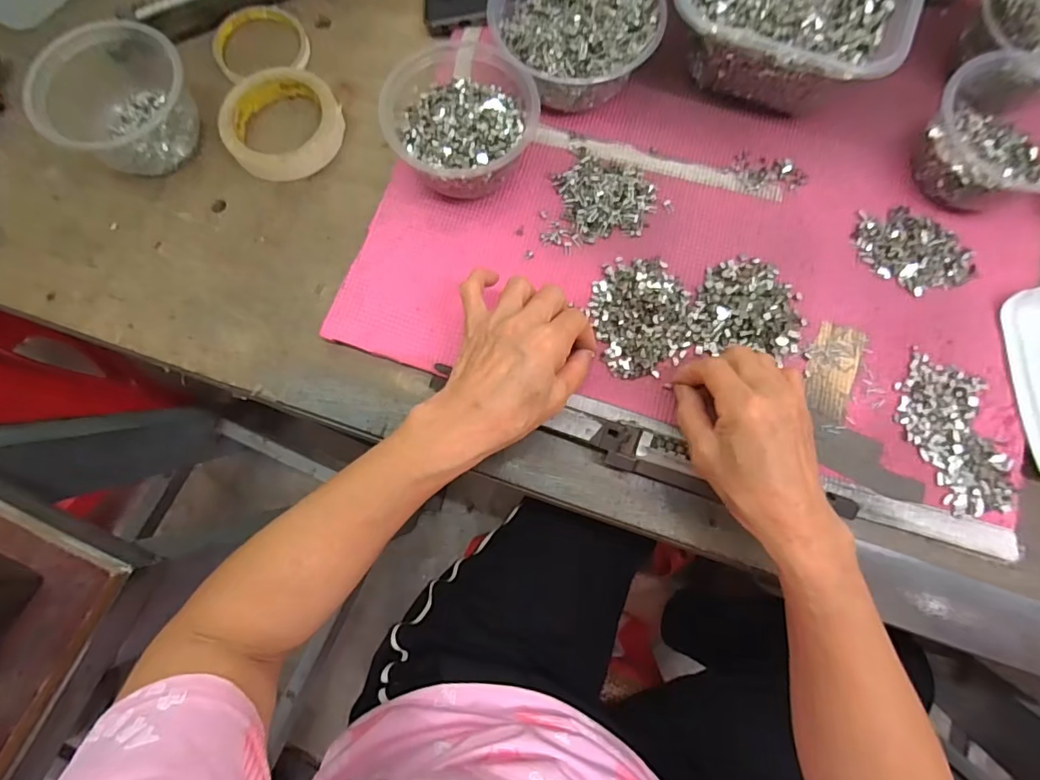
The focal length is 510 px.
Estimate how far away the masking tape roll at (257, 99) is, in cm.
43.5
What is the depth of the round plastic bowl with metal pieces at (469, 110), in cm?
40.0
